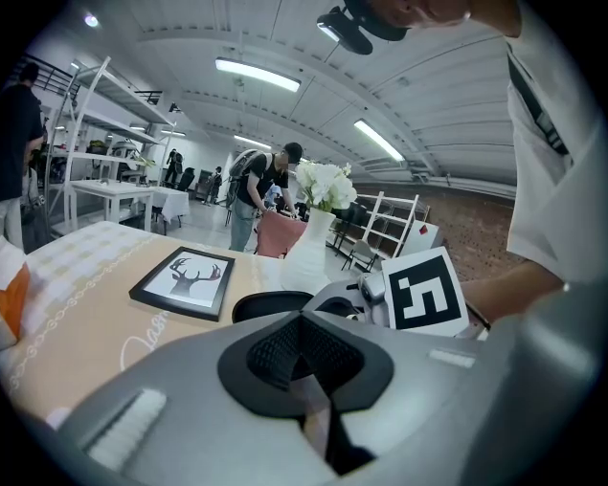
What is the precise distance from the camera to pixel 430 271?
0.322ft

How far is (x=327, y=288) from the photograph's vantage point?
0.637ft

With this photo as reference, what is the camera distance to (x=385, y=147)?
85.85 inches

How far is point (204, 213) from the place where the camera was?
357.6 centimetres

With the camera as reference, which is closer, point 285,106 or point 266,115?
point 285,106

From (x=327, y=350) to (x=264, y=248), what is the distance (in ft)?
4.645

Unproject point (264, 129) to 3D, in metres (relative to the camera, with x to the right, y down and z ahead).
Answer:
(-1.166, -3.438, 3.599)

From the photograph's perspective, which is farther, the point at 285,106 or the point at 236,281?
the point at 285,106

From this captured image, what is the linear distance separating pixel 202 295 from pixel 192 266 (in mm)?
99

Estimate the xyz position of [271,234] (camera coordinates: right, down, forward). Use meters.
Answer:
(-0.318, -0.080, 1.385)

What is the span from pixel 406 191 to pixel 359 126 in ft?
7.910

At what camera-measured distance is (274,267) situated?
43.1cm

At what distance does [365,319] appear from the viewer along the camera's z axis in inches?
5.73

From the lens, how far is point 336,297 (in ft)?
0.583

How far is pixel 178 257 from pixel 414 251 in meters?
3.240

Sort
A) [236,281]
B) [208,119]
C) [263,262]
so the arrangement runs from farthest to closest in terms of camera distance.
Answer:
[208,119]
[263,262]
[236,281]

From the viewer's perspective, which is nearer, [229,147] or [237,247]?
[237,247]

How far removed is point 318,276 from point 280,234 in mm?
1137

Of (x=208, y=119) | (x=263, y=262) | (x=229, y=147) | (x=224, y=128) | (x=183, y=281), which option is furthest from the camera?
(x=229, y=147)

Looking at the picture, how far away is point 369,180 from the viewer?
448.9cm

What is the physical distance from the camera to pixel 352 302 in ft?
0.537

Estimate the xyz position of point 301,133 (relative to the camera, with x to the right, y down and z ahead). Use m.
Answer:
(-0.056, -2.768, 3.115)

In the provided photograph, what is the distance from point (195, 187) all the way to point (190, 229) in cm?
345.1
